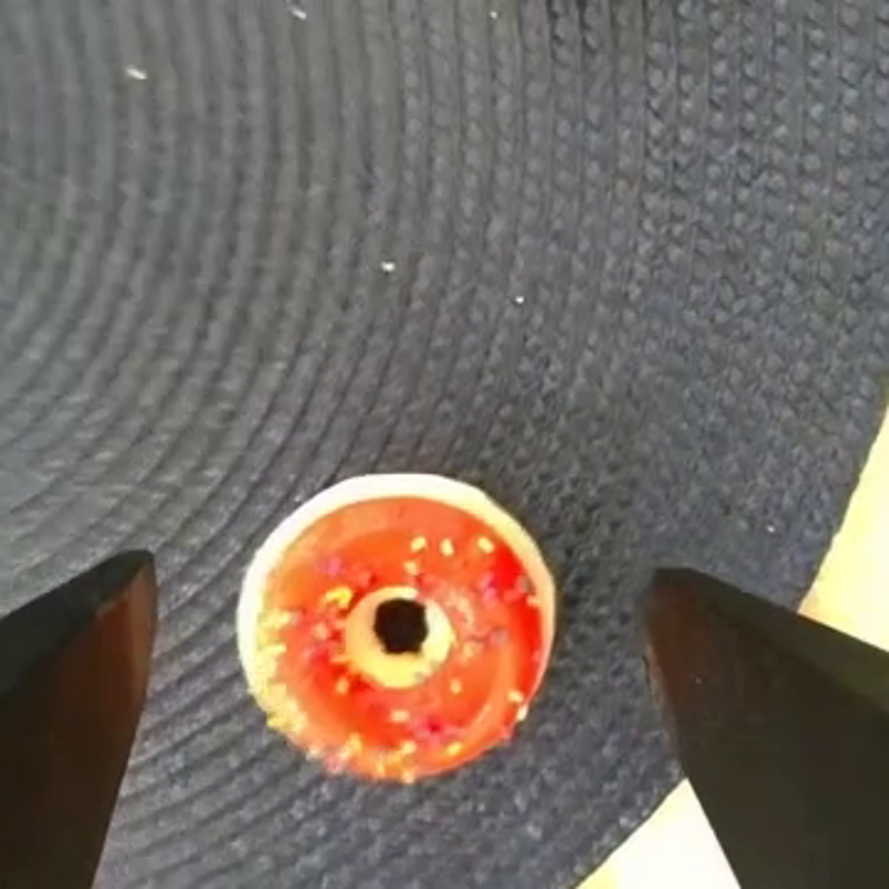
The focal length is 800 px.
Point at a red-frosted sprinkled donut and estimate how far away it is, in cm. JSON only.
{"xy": [401, 591], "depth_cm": 12.6}
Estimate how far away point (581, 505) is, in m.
0.14
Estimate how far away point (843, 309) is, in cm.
13.3
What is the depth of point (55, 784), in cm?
7.4
